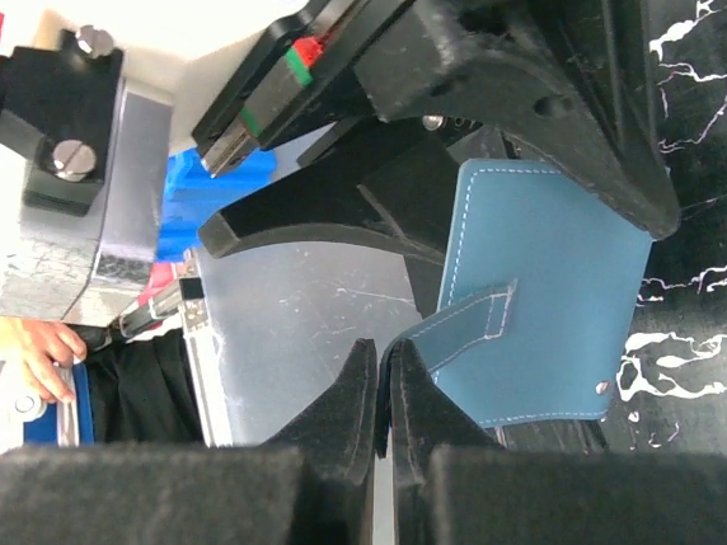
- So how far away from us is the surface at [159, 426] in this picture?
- 0.929 meters
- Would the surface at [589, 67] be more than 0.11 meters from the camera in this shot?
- Yes
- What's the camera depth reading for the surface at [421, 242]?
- 0.188 meters
